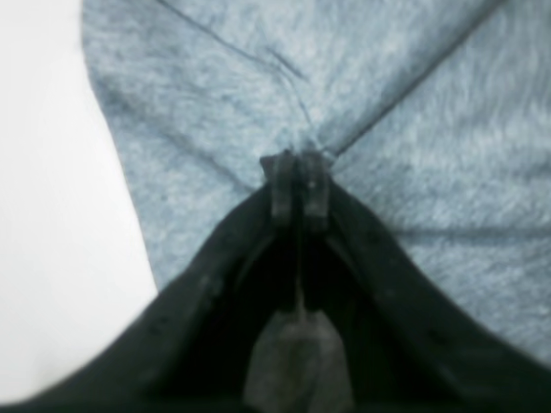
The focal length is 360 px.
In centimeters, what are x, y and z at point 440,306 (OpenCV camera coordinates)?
(2.9, 1.7, 6.1)

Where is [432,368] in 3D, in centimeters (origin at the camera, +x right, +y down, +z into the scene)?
(2.3, 2.3, 5.0)

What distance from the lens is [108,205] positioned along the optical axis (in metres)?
0.123

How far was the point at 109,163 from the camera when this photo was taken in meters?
0.121

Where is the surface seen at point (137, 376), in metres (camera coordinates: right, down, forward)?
(-0.020, 0.025, 0.054)

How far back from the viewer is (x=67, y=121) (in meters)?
0.121

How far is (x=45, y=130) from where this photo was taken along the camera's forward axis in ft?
0.399

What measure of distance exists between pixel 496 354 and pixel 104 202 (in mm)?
116

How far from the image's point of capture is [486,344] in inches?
2.08

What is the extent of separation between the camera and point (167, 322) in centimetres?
6.4

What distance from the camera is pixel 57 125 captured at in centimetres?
12.1

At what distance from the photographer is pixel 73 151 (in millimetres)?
122

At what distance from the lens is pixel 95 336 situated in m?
0.128
